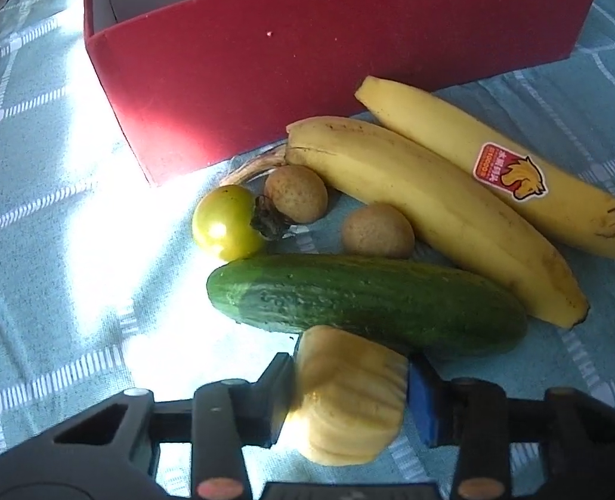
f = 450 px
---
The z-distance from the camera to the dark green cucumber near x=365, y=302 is 16 cm.
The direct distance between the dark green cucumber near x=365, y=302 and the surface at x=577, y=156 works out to 17 cm.
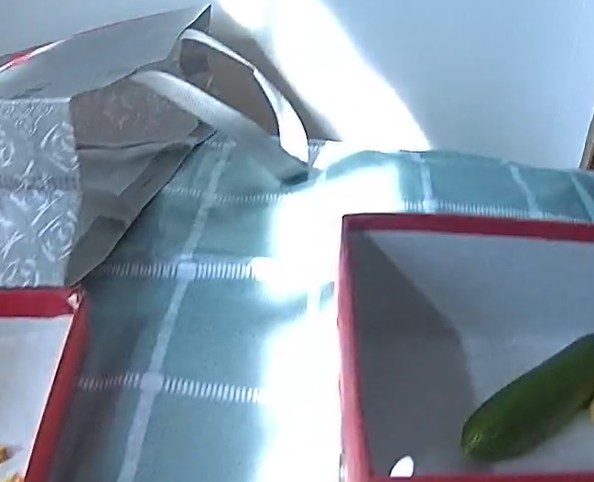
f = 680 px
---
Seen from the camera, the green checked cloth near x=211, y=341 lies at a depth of 42 cm.
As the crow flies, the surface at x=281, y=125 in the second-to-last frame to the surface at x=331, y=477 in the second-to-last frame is 17 cm.
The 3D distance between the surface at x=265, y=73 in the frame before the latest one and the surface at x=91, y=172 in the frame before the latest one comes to 12 cm.
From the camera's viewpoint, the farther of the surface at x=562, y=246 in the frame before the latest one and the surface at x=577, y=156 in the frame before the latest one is the surface at x=577, y=156 in the frame before the latest one.
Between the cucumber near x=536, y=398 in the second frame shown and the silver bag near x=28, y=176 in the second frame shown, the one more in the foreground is the cucumber.
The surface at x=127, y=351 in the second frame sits 41 cm from the camera.
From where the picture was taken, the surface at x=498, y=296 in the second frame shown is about 40 cm away.
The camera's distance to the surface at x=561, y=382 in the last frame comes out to 35 cm.
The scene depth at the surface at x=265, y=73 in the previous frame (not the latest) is 19 cm.
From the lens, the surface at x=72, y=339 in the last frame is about 37 cm away.
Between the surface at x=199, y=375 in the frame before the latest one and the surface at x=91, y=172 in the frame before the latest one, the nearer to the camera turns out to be the surface at x=199, y=375 in the frame before the latest one.
